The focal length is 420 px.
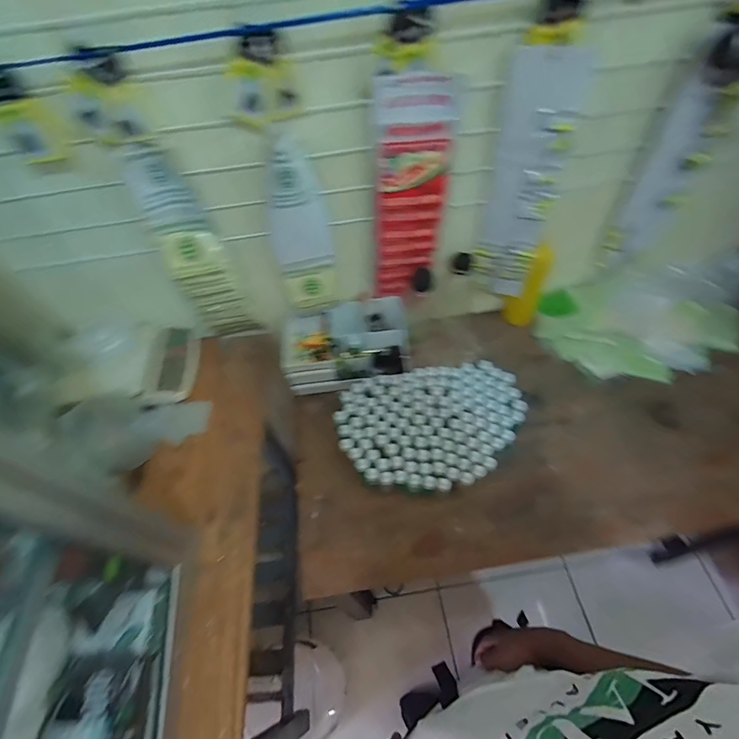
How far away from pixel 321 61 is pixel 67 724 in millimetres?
745

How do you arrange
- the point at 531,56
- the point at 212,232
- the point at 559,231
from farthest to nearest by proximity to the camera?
the point at 559,231
the point at 212,232
the point at 531,56

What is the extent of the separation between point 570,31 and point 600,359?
55.4 cm

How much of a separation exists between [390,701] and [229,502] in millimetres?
864

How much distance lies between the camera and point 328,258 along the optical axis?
0.726 metres

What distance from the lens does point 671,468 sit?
733 millimetres

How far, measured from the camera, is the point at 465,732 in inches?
13.22

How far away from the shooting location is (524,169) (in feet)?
2.051

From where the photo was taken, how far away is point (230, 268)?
67.5 centimetres

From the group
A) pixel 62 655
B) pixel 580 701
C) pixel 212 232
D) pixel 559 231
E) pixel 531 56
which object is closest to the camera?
pixel 580 701

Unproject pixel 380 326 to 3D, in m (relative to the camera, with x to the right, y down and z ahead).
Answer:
(0.022, -0.087, 0.851)

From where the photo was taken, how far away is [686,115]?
0.597m

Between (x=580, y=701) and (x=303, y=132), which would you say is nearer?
(x=580, y=701)

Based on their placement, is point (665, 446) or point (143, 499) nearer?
point (143, 499)

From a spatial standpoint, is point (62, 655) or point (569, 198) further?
point (569, 198)

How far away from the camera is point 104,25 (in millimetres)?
420

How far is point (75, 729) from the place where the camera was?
0.416 metres

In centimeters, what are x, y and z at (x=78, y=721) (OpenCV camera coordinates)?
(-29.0, 34.9, 42.0)

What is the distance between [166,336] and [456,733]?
69.6 cm

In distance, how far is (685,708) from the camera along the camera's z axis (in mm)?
231

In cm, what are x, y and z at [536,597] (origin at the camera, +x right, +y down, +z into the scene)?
(49.6, 67.7, 127.1)

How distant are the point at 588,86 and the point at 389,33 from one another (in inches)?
10.16

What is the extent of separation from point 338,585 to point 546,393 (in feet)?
1.668
